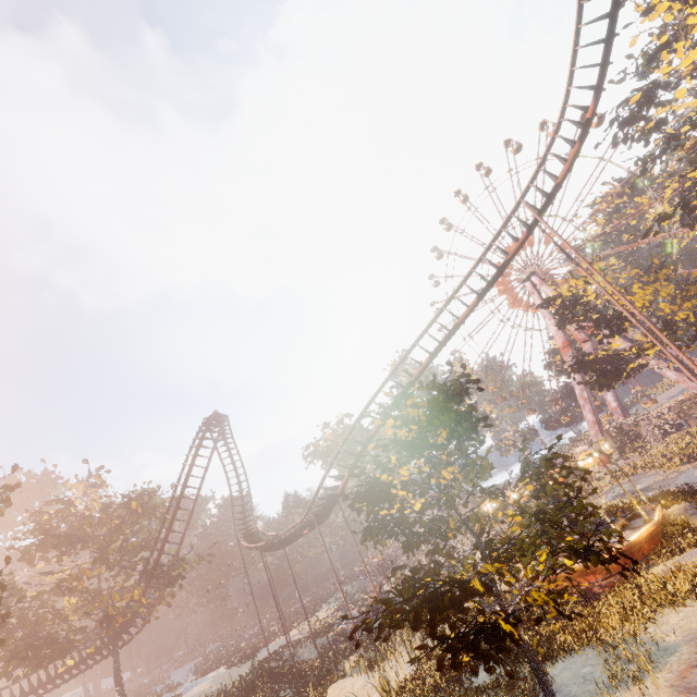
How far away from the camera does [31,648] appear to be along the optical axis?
24031 mm

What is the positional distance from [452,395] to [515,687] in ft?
30.4

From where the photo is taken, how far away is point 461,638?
17.6 ft

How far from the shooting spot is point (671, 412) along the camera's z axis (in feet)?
137

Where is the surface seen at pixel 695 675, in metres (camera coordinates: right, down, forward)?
(7.39, 6.97, 7.42)

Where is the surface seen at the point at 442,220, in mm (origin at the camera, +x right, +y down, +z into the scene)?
(18297, -24854, 67688)

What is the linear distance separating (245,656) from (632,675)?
46071 millimetres

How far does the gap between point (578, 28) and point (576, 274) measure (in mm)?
25826

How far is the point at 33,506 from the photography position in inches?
2514

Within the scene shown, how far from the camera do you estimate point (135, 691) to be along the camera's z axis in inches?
2162

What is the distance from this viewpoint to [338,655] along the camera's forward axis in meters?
26.1

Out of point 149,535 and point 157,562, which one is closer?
point 157,562

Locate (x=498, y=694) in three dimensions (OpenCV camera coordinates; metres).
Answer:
(4.32, 9.97, 10.05)

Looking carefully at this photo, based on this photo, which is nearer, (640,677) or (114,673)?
(640,677)

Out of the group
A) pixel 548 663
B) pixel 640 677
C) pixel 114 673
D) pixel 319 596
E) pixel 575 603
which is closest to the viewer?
pixel 640 677

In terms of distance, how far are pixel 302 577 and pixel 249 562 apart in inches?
630

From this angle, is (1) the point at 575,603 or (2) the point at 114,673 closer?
(1) the point at 575,603

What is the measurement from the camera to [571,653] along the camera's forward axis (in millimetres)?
10172

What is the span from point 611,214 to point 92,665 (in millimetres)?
99258

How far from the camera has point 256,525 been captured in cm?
3694

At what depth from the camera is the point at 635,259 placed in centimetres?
6053

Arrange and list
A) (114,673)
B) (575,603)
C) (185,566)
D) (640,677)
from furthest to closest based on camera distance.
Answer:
(185,566)
(114,673)
(575,603)
(640,677)

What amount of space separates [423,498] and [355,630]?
3014mm
